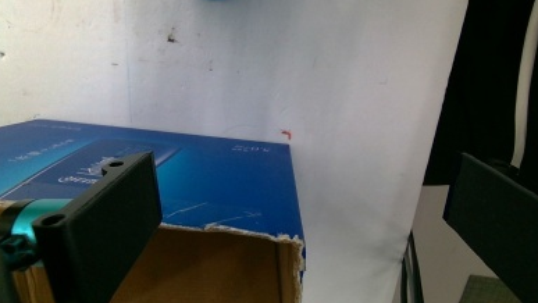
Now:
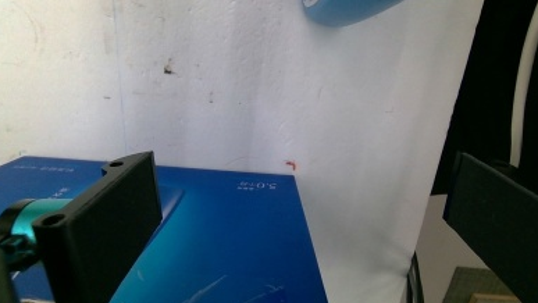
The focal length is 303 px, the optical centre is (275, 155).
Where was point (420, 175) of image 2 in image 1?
[415, 149]
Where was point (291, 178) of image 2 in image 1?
[286, 147]
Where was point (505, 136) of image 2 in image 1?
[508, 121]
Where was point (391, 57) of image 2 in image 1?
[384, 29]
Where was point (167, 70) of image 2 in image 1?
[170, 38]
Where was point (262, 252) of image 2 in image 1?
[245, 191]
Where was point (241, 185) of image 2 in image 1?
[235, 147]
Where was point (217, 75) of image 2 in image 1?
[217, 44]
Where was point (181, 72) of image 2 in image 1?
[183, 41]
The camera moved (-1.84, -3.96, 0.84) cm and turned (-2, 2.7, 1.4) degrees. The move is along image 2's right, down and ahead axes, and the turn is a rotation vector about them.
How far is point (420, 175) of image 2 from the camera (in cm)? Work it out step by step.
Match in image 1: (415, 149)
Lens distortion: small
With the camera's turn undone = (415, 149) rotated by (2, -2.7, -1.4) degrees = (398, 135)
Parallax in y = 135 − 175 = -40 px
Pixels from centre = 135 − 155 = -20 px
Depth = (focal length × move down − pixels from centre × move ahead) / parallax = (303 × (-3.96) − (-20) × 0.84) / (-40) = (-1199.88 − (-16.8)) / (-40) = -1183.08 / (-40) = 29.6 cm
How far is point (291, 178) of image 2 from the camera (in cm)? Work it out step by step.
Match in image 1: (286, 147)
Lens distortion: small
With the camera's turn undone = (286, 147) rotated by (2, -2.7, -1.4) degrees = (271, 136)
Parallax in y = 136 − 178 = -42 px
Pixels from centre = 136 − 155 = -19 px
Depth = (focal length × move down − pixels from centre × move ahead) / parallax = (303 × (-3.96) − (-19) × 0.84) / (-42) = (-1199.88 − (-15.96)) / (-42) = -1183.92 / (-42) = 28.2 cm
